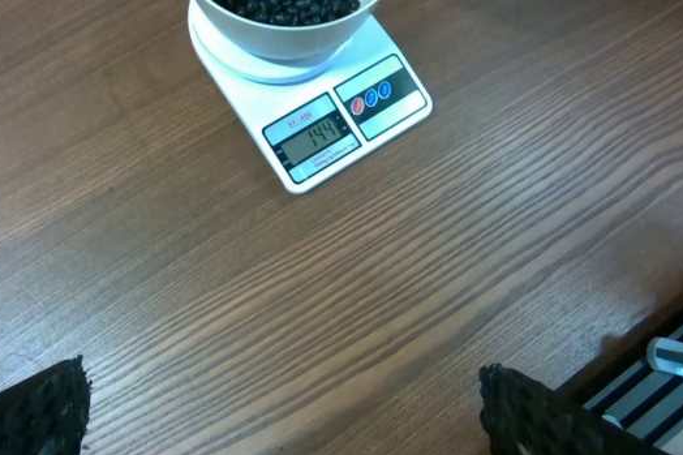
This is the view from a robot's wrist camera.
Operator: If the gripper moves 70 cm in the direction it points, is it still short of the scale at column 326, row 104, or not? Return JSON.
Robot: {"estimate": false}
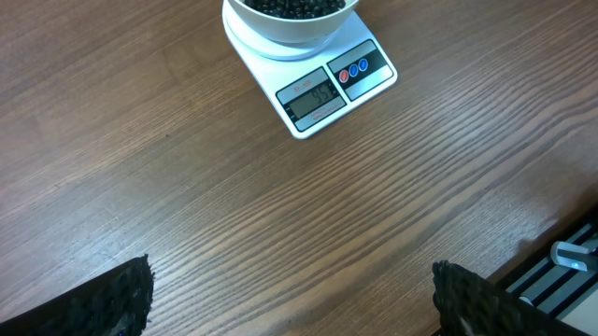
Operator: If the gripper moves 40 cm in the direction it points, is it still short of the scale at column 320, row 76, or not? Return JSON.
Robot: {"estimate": false}
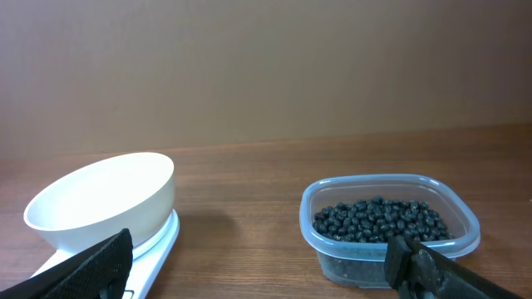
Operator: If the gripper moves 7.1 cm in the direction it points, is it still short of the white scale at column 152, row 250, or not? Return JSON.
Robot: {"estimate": true}
